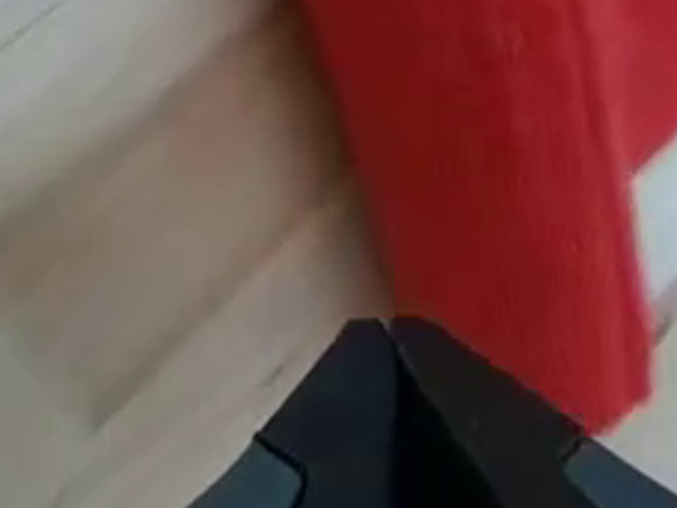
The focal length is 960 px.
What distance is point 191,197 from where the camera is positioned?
12.7cm

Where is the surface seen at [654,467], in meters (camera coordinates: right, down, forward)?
(0.070, 0.047, 0.219)

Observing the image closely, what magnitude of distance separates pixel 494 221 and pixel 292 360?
0.118 ft

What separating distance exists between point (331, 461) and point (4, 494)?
0.062m

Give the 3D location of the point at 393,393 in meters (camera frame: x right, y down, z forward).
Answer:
(0.005, 0.012, 0.084)

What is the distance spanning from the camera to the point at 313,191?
0.461ft

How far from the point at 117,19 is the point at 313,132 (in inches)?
1.37

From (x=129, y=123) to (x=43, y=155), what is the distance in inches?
0.47

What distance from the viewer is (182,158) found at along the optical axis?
12.5 cm

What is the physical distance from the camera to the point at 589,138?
14.1 cm

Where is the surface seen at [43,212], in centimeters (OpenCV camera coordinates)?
(-3.5, -0.5, 11.3)

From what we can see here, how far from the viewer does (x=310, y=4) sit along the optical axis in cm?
13.2

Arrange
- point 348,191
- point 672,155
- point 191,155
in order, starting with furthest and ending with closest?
point 672,155 → point 348,191 → point 191,155

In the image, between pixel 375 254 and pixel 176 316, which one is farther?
pixel 375 254

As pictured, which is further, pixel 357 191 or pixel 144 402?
pixel 357 191

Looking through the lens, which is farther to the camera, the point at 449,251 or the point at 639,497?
the point at 449,251

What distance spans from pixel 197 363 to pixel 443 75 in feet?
0.171

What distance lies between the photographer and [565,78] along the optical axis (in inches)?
5.37

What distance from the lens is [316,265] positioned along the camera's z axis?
5.64 inches

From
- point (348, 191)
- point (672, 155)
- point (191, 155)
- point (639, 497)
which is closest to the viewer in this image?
point (639, 497)

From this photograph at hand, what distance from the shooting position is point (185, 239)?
0.419 ft

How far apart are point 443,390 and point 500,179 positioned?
6.1 cm

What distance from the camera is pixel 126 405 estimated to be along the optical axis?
125mm
